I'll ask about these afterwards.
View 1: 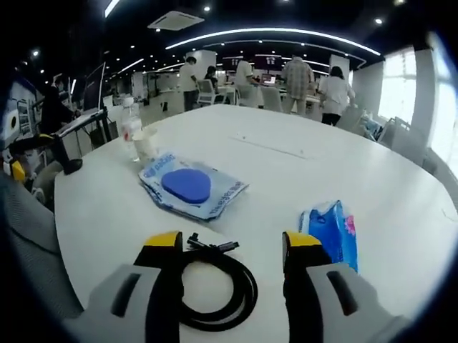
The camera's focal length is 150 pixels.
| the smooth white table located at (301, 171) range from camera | 34.0 cm. |
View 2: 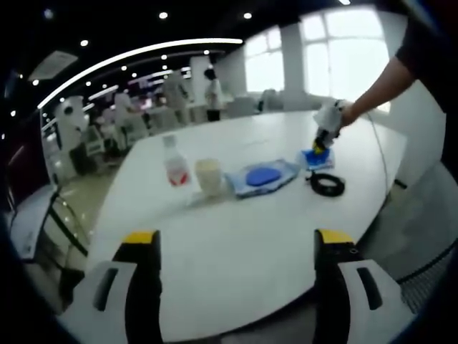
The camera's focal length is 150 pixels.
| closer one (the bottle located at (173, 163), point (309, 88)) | The bottle located at (173, 163). |
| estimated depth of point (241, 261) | 22.2 cm. |
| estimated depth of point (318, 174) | 41.5 cm. |
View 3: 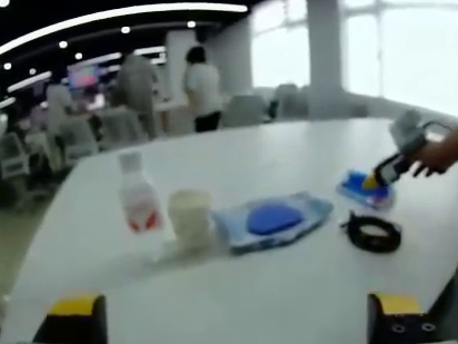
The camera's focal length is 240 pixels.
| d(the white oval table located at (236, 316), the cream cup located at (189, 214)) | 15.7 cm. |
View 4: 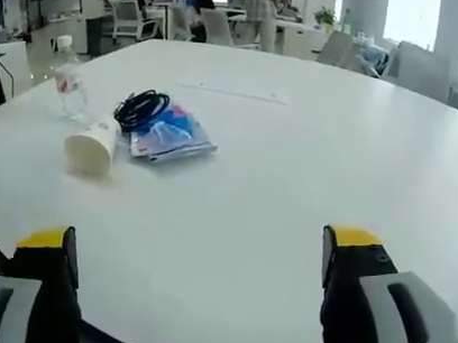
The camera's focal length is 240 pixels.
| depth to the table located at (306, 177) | 36.5 cm. |
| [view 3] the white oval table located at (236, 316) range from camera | 24.1 cm. |
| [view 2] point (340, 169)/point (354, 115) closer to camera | Point (354, 115). |
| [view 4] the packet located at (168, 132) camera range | 34.4 cm. |
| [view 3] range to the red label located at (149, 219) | 31.4 cm. |
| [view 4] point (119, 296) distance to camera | 19.3 cm. |
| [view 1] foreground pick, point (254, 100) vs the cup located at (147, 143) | The cup located at (147, 143). |
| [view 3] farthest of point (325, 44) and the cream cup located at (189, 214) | Point (325, 44). |
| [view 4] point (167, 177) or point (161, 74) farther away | Point (161, 74). |
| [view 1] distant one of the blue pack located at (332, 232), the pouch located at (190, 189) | The pouch. |
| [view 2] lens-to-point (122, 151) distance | 258.2 cm. |
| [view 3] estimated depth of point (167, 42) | 511.3 cm. |
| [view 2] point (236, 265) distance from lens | 21.4 cm. |
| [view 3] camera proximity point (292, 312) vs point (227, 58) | Point (292, 312). |
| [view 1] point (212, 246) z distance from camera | 16.7 cm. |
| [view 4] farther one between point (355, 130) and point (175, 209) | Point (355, 130). |
